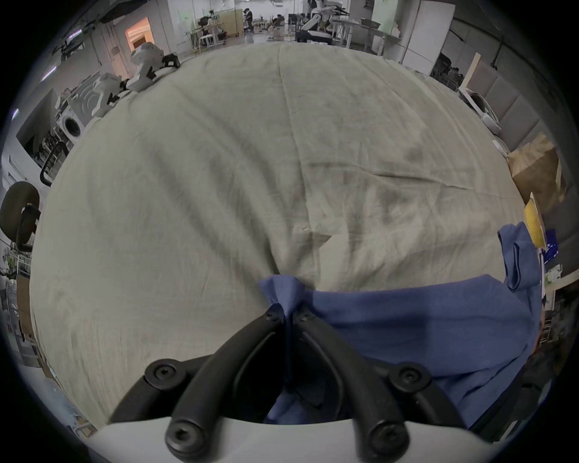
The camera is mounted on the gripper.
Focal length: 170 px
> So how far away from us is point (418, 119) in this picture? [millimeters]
175 millimeters
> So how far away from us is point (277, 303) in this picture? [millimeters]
95 millimeters
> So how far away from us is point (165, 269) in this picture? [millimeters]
93 millimeters
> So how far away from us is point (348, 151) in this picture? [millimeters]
133 millimeters
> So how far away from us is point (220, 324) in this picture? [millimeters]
84 millimeters
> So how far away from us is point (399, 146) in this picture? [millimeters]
142 millimeters
